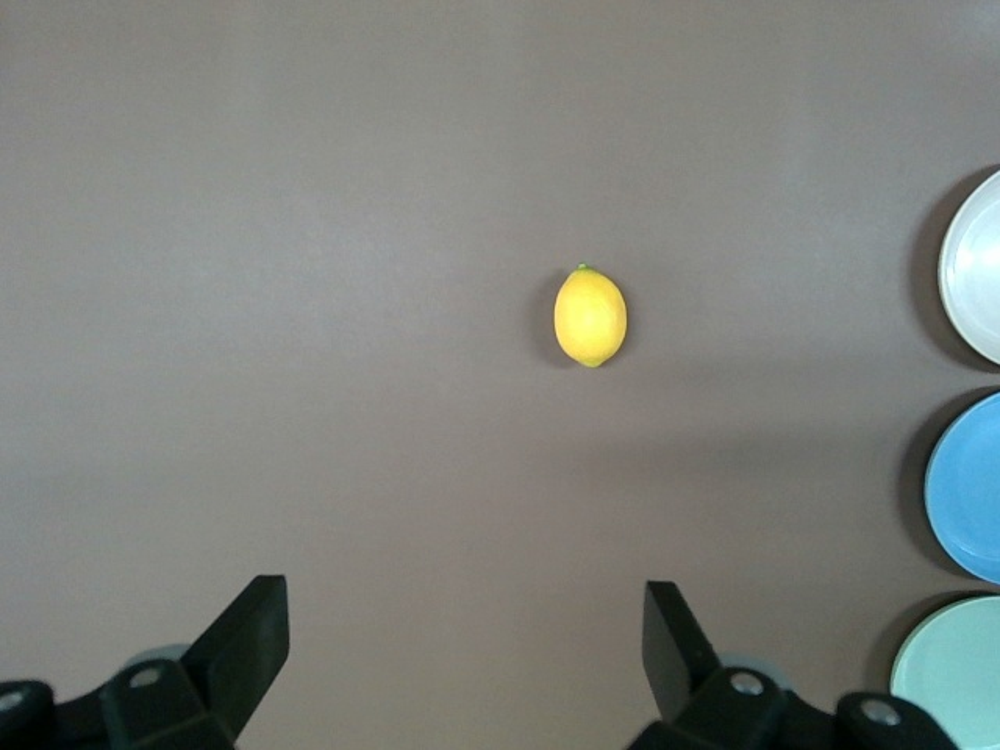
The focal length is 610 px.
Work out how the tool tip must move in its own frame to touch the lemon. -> 8.5cm right, 8.7cm up, 37.3cm forward
